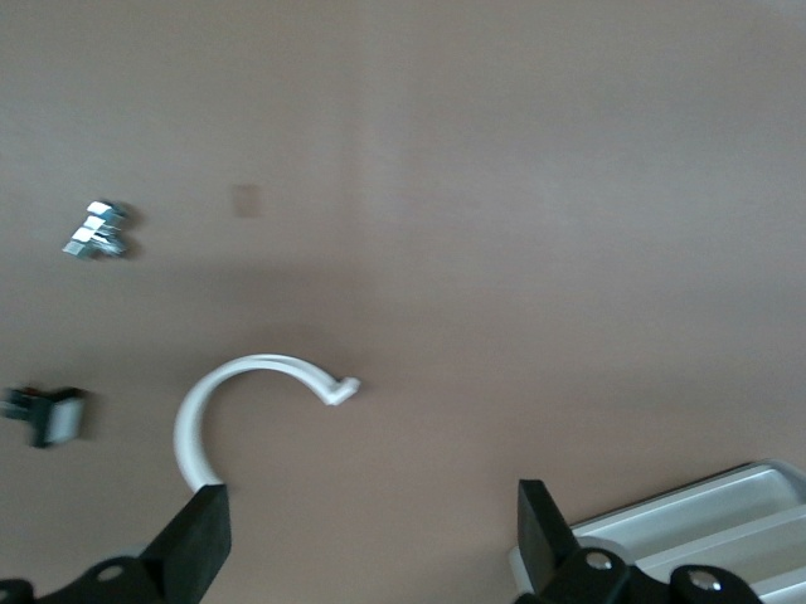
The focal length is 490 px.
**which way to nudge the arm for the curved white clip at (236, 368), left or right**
left

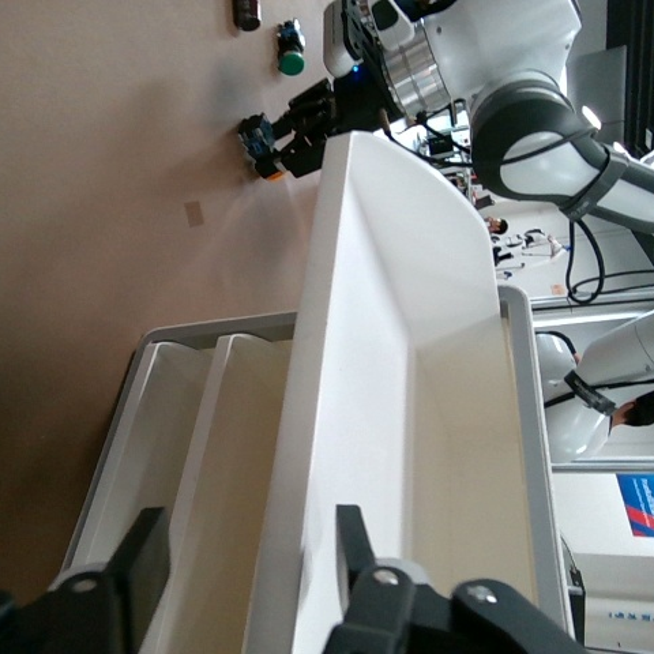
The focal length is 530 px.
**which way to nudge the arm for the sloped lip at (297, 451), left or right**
right

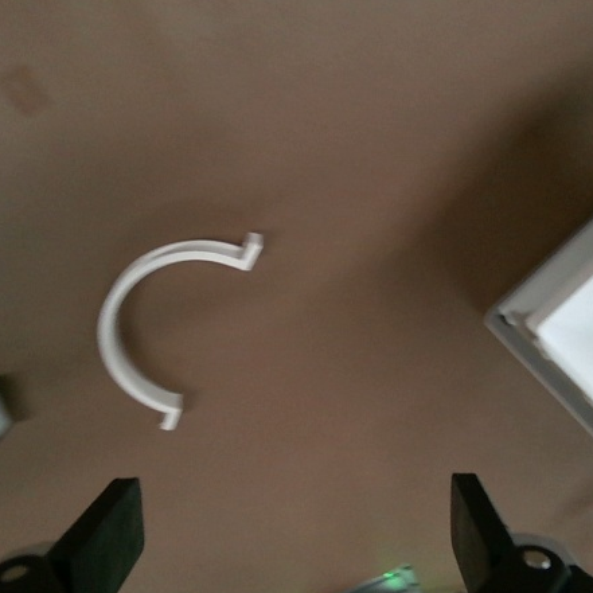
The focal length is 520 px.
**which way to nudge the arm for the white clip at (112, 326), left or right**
left

